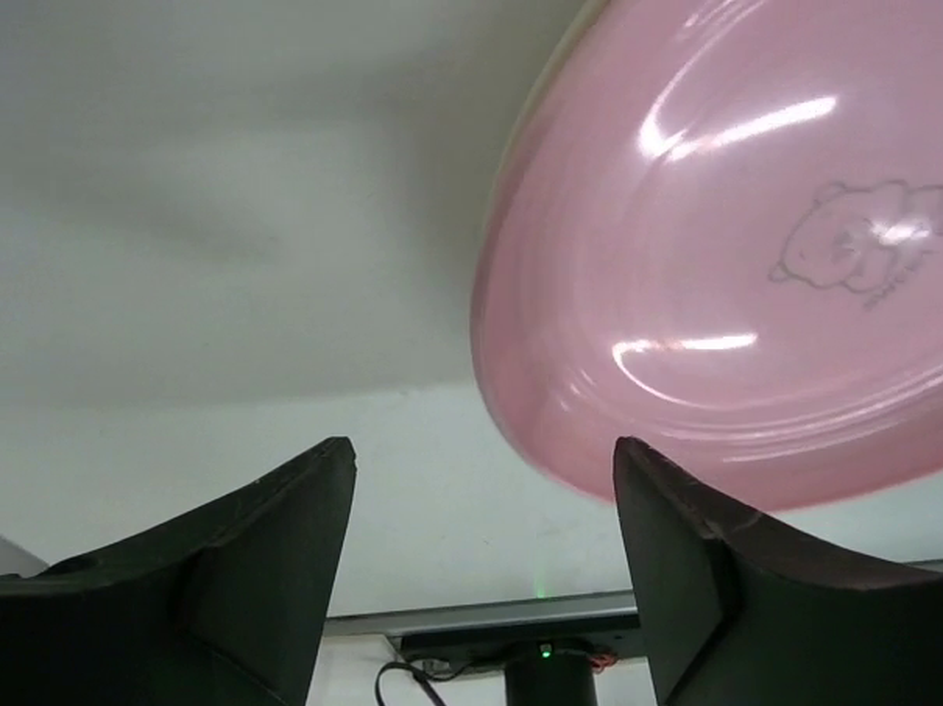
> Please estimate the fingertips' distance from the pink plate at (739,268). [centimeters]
Around 8.3 cm to the pink plate at (739,268).
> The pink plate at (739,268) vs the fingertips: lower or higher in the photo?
In the photo, the pink plate at (739,268) appears higher than the fingertips.
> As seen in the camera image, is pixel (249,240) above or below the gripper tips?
In the camera image, pixel (249,240) is above the gripper tips.
